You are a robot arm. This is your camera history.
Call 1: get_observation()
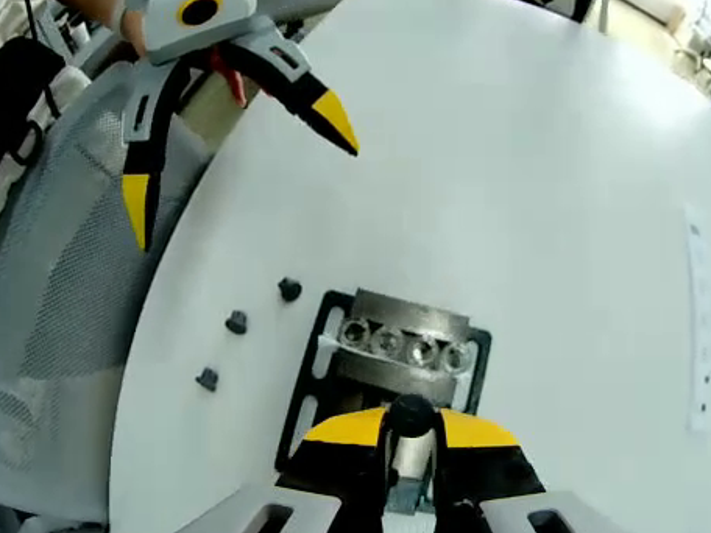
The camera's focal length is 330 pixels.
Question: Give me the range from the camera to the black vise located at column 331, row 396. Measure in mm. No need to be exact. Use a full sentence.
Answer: From the look of it, the black vise located at column 331, row 396 is 234 mm from the camera.

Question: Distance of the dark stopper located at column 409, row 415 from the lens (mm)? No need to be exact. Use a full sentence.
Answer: The dark stopper located at column 409, row 415 has a depth from the camera of 115 mm.

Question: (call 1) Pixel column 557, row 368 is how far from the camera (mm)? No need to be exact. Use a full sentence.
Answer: From the lens, pixel column 557, row 368 is about 233 mm away.

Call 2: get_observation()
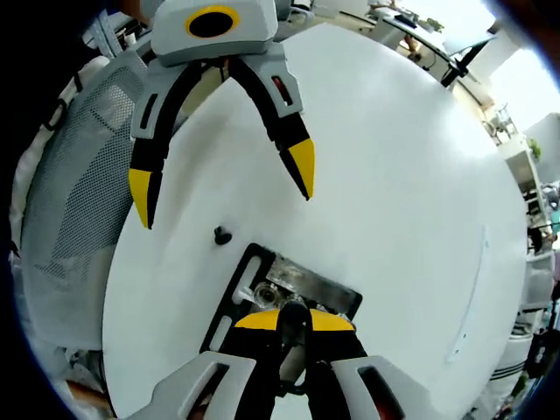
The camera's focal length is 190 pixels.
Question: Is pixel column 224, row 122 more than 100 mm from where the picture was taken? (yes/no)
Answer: Yes.

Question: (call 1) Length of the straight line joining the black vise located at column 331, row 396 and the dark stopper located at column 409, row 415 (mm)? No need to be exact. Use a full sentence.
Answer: The estimated distance from the dark stopper located at column 409, row 415 to the black vise located at column 331, row 396 is 131 mm.

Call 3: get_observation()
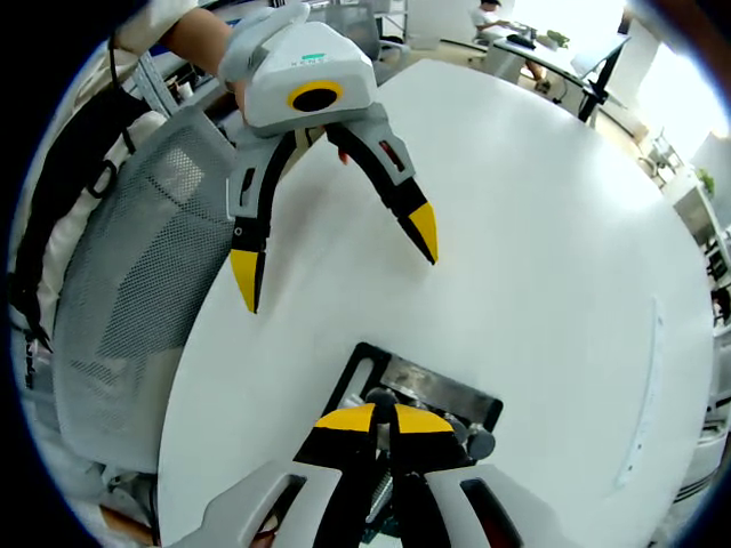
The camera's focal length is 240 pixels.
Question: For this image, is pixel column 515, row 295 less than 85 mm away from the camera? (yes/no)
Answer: No.

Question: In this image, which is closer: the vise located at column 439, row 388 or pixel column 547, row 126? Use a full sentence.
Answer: When the vise located at column 439, row 388 and pixel column 547, row 126 are compared by distance to the camera, the closer is the vise located at column 439, row 388.

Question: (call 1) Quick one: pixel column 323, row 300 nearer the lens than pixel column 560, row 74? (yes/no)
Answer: Yes.

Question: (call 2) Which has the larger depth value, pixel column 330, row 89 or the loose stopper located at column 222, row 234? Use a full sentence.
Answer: Between pixel column 330, row 89 and the loose stopper located at column 222, row 234, the object deeper in the scene is pixel column 330, row 89.

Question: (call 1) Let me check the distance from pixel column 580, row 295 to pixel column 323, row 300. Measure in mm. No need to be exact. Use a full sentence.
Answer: Pixel column 323, row 300 lies at a distance from pixel column 580, row 295 of about 230 mm.

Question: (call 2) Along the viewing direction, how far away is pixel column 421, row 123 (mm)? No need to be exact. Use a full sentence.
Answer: Seen from the camera, pixel column 421, row 123 lies at a depth of 253 mm.

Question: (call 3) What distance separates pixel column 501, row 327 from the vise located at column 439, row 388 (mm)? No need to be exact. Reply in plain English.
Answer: Straight-line distance, pixel column 501, row 327 to the vise located at column 439, row 388: 96 mm.

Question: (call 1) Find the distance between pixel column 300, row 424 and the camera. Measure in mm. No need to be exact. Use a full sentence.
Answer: The depth of pixel column 300, row 424 is 234 mm.

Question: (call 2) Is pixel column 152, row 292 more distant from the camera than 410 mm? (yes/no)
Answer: No.

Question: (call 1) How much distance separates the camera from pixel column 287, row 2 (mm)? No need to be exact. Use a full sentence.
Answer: The z-distance from the camera to pixel column 287, row 2 is 1131 mm.

